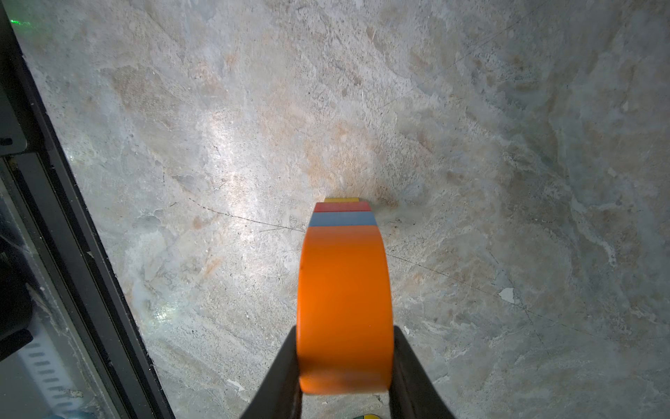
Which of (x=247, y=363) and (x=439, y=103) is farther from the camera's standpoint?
(x=247, y=363)

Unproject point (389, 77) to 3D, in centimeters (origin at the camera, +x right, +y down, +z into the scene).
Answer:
(4.1, -10.0, 19.6)

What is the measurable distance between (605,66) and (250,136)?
0.31 metres

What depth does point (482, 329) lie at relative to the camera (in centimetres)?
26.1

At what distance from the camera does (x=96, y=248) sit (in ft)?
0.74

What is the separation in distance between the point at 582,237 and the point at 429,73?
218 mm

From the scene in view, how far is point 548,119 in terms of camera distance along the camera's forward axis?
207 millimetres

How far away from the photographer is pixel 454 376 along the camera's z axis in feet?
0.91

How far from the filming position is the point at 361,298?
0.260 ft

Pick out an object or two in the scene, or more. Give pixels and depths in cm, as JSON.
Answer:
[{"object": "orange round-topped brick", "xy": [344, 298], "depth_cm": 7.9}]

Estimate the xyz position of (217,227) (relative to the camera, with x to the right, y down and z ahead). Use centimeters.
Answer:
(-11.8, 1.8, 22.5)

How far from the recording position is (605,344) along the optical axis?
0.27 metres

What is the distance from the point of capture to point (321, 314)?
78 millimetres

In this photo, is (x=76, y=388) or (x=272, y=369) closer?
(x=272, y=369)

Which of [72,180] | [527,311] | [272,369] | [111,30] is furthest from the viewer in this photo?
[527,311]

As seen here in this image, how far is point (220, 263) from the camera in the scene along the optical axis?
234mm

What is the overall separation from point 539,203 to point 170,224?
1.158 feet

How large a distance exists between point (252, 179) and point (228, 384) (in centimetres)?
22.7
